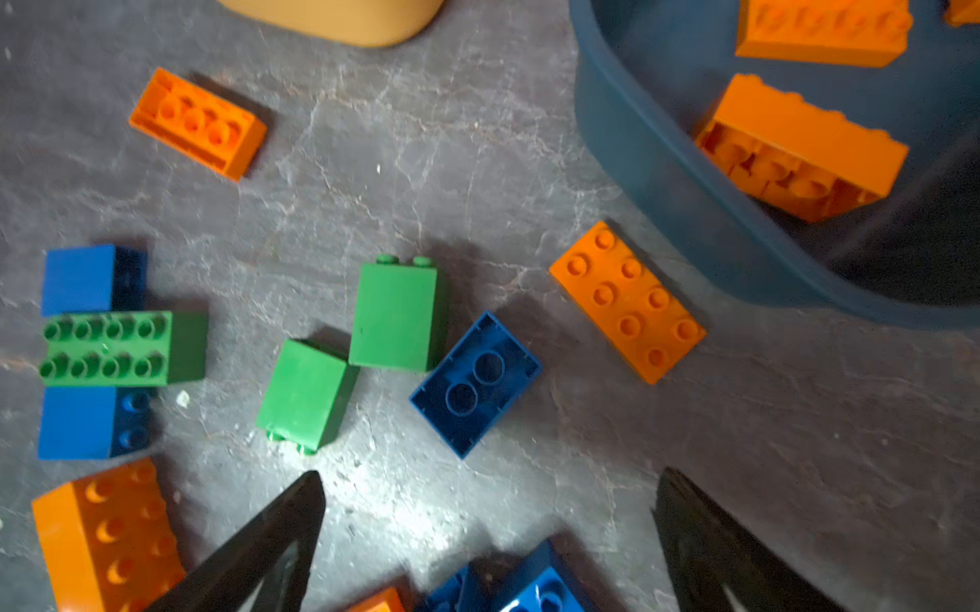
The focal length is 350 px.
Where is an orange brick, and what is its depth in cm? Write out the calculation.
Location: (644, 322)
Opposite edges: (599, 328), (655, 276)
Span in pixels = sqrt((655 - 599)^2 + (328 - 276)^2) = 76 px
True span: about 3.2 cm
Depth = focal length * true span / span in pixels = 350 * 3.2 / 76 = 14.7 cm
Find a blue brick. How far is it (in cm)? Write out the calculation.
Location: (488, 368)
Opposite edges: (435, 428), (515, 339)
Span in pixels = sqrt((515 - 435)^2 + (428 - 339)^2) = 120 px
True span: about 4.7 cm
Depth = focal length * true span / span in pixels = 350 * 4.7 / 120 = 13.7 cm
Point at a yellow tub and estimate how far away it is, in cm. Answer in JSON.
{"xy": [355, 22], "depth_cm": 15.9}
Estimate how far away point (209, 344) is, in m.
0.176
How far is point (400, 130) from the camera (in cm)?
17.8
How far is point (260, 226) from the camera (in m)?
0.180
